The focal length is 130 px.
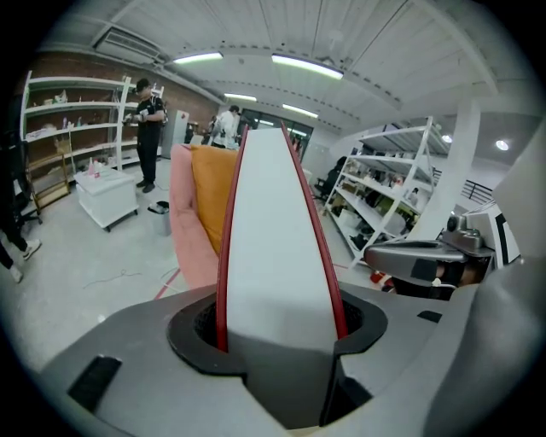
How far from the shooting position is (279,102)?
3.737 meters

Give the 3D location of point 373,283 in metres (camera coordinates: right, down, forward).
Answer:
(1.174, 0.782, 1.223)

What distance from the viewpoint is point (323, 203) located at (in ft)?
10.216

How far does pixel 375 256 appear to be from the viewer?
0.376ft

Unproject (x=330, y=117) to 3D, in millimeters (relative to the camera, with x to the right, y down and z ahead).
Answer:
(1916, -3485, 3566)

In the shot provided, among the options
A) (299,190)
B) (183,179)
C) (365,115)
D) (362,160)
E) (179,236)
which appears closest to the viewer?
(299,190)

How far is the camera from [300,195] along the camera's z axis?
8.6 cm

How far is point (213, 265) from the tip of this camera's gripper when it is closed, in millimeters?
317

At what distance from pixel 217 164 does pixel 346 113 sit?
171.82 inches

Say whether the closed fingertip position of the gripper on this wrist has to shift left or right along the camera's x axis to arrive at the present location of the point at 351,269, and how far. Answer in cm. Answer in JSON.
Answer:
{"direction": "right", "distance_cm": 92.1}

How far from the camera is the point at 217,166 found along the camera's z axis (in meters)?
0.474

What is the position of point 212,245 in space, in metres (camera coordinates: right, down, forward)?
(-0.248, 0.107, 0.475)

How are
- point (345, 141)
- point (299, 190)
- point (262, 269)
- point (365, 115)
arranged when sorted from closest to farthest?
point (262, 269) → point (299, 190) → point (365, 115) → point (345, 141)

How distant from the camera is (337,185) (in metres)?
2.701

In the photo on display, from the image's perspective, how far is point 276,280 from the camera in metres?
0.058

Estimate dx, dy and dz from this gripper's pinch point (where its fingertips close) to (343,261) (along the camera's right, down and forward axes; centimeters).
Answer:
(86.7, 50.0, 138.2)

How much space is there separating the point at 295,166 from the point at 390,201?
13.348 ft

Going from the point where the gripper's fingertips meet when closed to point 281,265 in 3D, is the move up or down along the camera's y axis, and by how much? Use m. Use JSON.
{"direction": "up", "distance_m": 0.030}

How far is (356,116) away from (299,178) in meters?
4.581

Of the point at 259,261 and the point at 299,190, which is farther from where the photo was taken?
the point at 299,190

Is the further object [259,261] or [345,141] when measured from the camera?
[345,141]

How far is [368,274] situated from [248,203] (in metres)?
1.895

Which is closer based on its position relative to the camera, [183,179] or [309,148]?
[183,179]

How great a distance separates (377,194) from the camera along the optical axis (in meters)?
2.536

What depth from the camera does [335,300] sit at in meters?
0.052

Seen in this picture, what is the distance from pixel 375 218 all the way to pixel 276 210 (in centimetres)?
197.2

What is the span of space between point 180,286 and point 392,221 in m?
2.008
